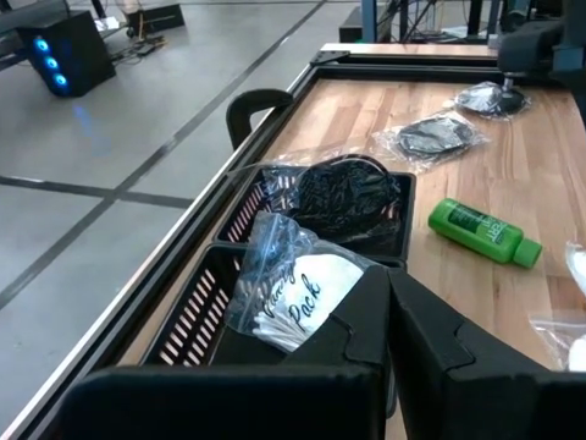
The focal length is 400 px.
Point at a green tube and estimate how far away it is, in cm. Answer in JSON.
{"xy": [482, 232], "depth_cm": 35.4}
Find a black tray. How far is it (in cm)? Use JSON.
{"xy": [232, 234], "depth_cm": 34.9}
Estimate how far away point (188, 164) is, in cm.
234.3
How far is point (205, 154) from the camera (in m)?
2.417
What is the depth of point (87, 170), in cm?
238.0
